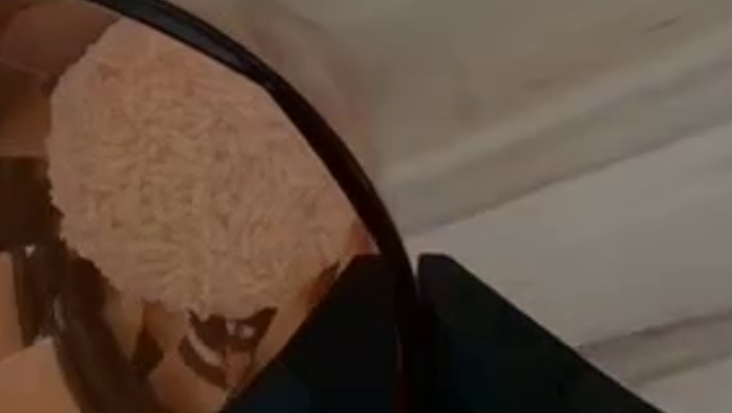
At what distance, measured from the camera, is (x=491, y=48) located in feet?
0.812

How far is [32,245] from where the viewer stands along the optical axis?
0.140 metres

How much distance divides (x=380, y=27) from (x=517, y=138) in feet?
0.175

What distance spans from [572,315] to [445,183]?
58 mm

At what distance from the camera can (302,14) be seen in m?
0.255

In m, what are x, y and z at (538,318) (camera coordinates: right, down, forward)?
(0.054, 0.035, 0.272)

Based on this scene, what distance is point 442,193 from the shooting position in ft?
0.868

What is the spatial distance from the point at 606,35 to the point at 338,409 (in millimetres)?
197

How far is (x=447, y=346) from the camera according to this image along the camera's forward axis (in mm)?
82

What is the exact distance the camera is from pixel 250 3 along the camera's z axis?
0.257 meters

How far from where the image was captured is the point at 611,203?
25.5 centimetres

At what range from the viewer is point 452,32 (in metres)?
0.248

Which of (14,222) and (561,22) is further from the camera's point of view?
(561,22)

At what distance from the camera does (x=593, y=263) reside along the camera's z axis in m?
0.262

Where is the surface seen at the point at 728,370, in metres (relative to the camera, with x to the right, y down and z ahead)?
(0.111, 0.050, 0.265)

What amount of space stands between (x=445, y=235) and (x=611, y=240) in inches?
1.98

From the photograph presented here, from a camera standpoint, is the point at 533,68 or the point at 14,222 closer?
the point at 14,222

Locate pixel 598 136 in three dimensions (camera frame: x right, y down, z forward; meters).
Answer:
(0.068, -0.021, 0.250)

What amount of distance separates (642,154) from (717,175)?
22 mm
